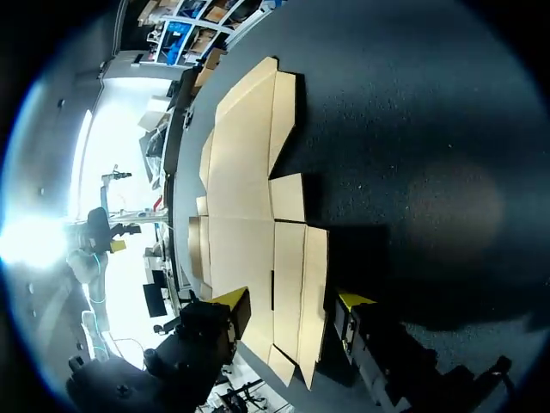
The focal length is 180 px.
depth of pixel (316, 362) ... 11.3 cm.
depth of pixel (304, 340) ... 13.0 cm.
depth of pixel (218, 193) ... 26.7 cm.
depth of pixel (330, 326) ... 12.1 cm.
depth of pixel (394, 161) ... 8.8 cm.
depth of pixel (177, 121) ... 146.8 cm.
